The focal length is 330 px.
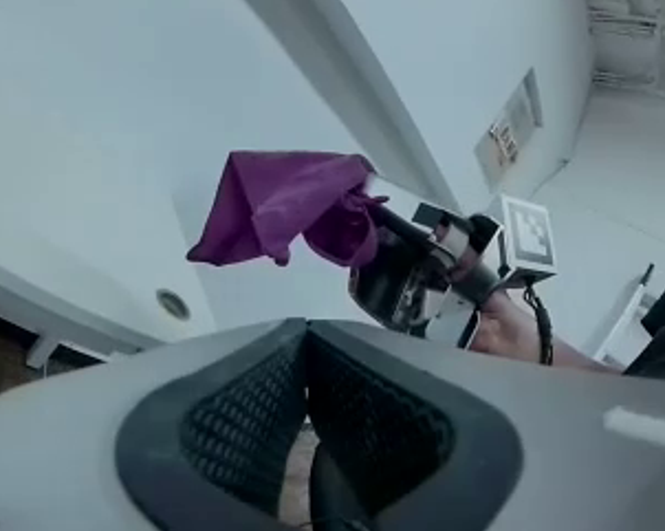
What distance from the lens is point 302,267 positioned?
133.9cm

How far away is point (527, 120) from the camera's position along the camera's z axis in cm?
153.3

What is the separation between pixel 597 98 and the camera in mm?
1848

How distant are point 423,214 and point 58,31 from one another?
0.85 meters

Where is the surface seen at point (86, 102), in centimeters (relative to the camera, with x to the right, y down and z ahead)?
(-59.3, -35.5, 60.4)

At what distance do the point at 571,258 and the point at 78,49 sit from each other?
2.35 meters

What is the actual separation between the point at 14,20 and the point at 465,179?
1629mm

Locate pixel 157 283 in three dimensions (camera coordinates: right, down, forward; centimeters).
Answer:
(-27.5, 4.0, 50.2)

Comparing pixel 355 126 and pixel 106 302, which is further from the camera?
pixel 355 126

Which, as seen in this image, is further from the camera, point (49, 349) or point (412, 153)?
point (412, 153)

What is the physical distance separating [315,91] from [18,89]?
0.81 meters

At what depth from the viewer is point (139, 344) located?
403 millimetres

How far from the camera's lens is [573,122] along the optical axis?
183.0cm

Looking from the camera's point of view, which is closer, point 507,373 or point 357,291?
point 507,373

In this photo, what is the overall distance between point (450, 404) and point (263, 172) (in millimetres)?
232

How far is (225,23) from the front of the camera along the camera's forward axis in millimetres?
662

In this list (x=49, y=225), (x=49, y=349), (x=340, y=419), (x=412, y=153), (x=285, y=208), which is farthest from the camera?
(x=412, y=153)

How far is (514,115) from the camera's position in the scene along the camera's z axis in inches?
56.46

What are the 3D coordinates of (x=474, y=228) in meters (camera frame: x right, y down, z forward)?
(0.121, -0.027, 0.277)

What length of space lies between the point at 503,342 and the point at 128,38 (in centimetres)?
89.8

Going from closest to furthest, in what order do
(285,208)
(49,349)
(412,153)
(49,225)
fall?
(285,208) → (49,225) → (49,349) → (412,153)

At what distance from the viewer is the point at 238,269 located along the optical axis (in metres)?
1.17

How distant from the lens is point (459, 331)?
27.3 centimetres
